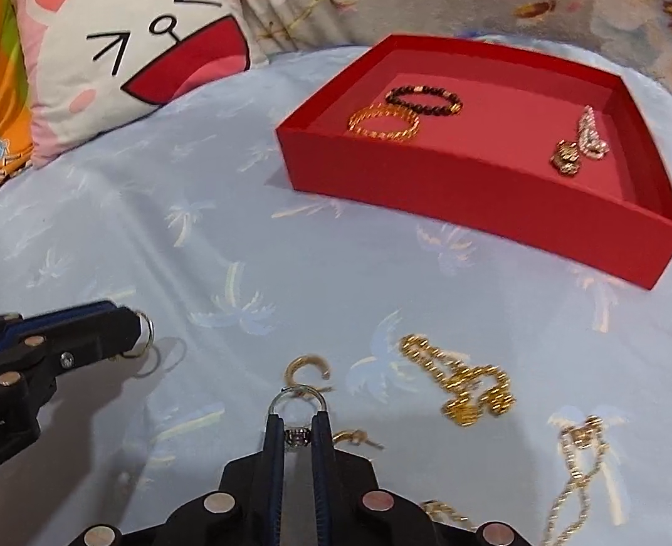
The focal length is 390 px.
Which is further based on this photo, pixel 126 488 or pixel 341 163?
pixel 341 163

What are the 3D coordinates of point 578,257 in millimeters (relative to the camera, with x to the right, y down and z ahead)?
(136, -13, 188)

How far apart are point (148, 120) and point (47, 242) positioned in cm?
26.9

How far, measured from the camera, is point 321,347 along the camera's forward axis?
0.531 feet

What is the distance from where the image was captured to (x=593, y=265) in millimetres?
185

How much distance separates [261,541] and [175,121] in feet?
1.532

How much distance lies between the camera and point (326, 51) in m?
0.485

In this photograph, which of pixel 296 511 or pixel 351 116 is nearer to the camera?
pixel 296 511

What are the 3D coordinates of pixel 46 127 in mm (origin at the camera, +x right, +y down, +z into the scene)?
(-392, -225, 404)

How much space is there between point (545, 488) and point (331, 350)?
0.339 feet

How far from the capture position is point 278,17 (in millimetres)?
529

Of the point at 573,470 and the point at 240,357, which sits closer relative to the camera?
the point at 573,470

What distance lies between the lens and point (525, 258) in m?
0.195

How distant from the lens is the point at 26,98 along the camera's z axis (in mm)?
448

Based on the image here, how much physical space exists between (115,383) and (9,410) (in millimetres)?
90

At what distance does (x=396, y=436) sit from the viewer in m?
0.130

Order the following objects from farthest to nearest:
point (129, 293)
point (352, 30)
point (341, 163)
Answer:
1. point (352, 30)
2. point (341, 163)
3. point (129, 293)

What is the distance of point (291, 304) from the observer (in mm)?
181

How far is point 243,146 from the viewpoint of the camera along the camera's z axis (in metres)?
0.328

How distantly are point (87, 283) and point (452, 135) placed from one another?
0.936 feet

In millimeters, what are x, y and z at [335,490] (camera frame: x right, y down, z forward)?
(1, 48, 76)

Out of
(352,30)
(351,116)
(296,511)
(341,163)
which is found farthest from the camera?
(352,30)

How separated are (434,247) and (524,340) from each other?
0.071 m
